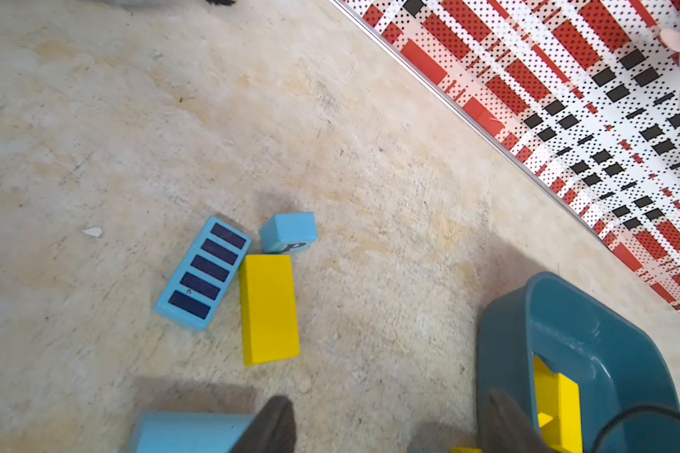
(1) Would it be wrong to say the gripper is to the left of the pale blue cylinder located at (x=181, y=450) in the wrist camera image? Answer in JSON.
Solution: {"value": "yes"}
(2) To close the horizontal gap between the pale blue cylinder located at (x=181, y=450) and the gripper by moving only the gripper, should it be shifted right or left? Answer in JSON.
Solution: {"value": "left"}
